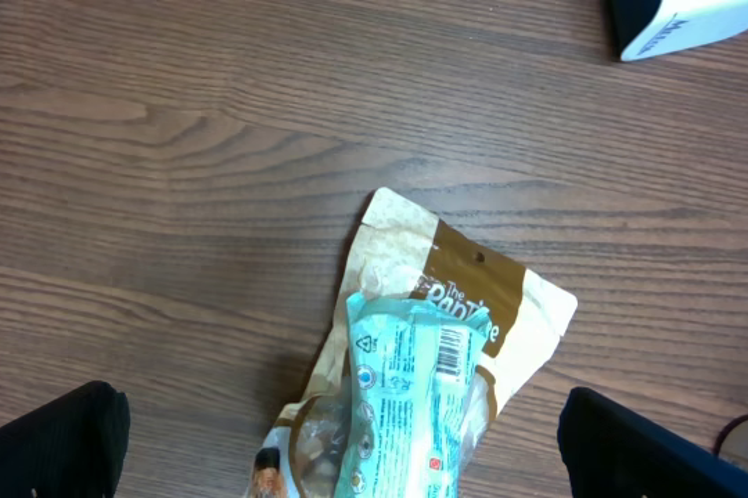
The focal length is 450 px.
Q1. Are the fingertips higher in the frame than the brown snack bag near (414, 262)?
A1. No

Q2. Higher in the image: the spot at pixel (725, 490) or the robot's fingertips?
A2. The robot's fingertips

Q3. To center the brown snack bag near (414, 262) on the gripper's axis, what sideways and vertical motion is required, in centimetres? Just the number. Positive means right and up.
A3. [+4.6, -4.9]

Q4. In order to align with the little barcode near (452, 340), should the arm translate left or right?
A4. right

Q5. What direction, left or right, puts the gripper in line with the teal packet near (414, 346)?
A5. right

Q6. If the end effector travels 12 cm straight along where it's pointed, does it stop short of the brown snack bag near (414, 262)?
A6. Yes

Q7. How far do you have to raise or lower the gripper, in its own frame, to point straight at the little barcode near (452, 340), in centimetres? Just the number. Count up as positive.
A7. -7.9

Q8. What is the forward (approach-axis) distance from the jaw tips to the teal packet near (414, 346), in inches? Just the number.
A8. 4.9

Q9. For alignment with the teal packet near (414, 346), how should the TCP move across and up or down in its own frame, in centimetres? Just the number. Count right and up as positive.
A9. [+4.3, -8.2]

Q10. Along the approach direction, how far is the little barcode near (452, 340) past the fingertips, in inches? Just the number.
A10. 5.0

